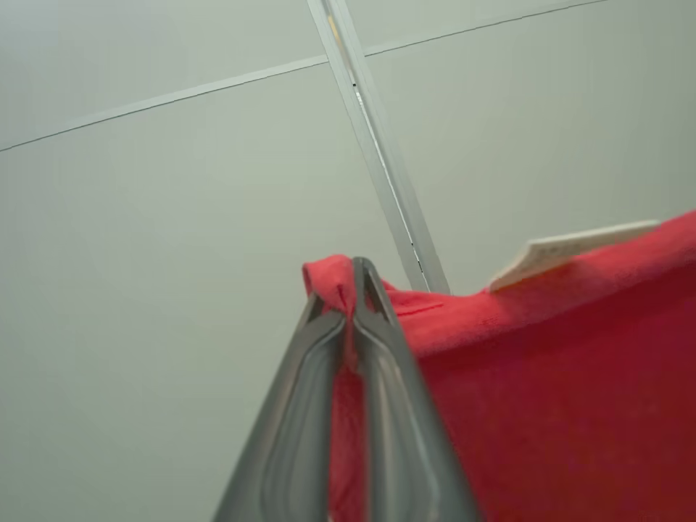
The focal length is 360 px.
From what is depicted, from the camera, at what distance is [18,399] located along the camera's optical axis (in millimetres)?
553

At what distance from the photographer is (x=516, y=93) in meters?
0.754

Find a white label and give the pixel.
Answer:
(568, 250)

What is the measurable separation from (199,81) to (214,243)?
1.020 ft

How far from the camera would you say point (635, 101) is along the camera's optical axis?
0.795m

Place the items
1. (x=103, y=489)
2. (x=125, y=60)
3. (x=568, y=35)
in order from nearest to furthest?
(x=103, y=489), (x=125, y=60), (x=568, y=35)

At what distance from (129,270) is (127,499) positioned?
389 millimetres

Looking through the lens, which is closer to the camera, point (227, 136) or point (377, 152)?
point (227, 136)

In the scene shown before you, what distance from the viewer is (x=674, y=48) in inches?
31.88

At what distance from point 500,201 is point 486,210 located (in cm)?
3.9

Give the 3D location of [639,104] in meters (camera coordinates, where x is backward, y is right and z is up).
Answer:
(-0.796, 0.675, 0.363)

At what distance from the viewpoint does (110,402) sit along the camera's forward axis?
583mm

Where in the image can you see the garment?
(597, 377)

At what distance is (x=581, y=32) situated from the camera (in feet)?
2.563

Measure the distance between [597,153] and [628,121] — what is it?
12.1cm

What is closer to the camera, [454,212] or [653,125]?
[454,212]

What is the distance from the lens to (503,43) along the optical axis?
2.484 ft

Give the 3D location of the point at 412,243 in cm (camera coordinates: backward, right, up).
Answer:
(-71.3, 13.0, 3.7)

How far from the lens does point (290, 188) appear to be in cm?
66.6
